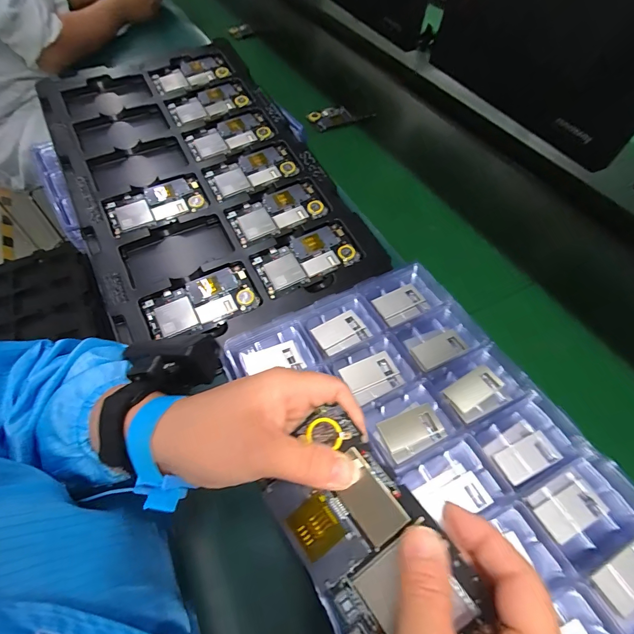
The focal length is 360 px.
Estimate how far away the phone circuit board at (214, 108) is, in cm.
57.5
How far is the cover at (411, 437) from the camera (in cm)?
26.1
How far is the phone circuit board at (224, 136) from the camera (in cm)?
54.4
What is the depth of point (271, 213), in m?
0.48
